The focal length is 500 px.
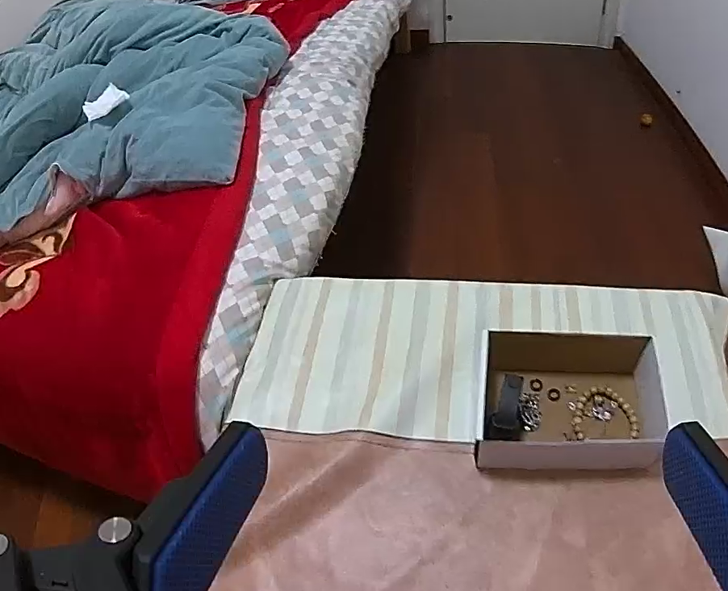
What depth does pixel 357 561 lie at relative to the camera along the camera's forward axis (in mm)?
416

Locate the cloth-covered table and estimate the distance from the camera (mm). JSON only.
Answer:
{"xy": [459, 582], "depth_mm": 388}

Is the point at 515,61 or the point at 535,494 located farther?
the point at 515,61

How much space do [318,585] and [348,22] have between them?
1.340 meters

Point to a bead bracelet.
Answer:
(608,409)

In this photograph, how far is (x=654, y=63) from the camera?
5.437 ft

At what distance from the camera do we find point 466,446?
1.561 feet

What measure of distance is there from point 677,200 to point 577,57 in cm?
111.6

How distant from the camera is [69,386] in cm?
55.9

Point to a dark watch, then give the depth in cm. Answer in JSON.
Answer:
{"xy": [508, 409], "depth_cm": 44.1}

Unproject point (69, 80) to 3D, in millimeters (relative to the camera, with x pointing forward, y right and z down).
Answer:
(868, -667, -447)

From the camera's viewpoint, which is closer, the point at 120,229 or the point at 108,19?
the point at 120,229

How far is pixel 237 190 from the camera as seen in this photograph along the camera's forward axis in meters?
0.733

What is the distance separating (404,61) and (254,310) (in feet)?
6.235

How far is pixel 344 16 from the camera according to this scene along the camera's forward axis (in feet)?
4.240

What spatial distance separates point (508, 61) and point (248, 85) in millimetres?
1623

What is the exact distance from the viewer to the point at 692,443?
8.8cm

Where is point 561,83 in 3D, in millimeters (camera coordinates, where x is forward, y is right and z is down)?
(1852, 811, -914)

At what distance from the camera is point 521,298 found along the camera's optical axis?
0.585 metres

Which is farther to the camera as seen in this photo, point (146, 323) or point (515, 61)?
point (515, 61)
